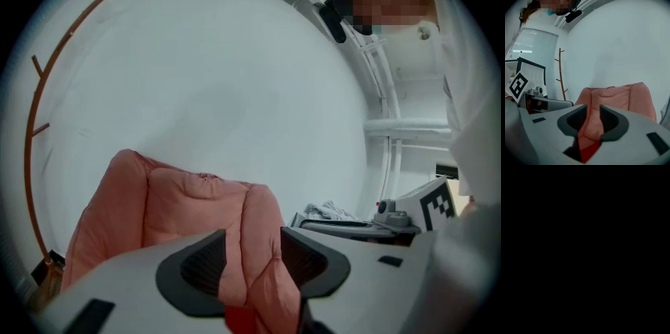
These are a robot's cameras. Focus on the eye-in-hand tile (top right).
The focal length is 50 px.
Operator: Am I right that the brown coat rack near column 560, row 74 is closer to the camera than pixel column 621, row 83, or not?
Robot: no
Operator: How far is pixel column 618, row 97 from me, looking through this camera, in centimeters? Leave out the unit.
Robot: 31.9
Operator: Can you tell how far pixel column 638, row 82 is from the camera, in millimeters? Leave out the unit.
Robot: 268
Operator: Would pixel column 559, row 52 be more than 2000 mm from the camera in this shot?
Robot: no
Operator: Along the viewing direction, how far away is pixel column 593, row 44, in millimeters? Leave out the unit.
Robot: 549
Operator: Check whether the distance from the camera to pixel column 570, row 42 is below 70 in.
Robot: yes
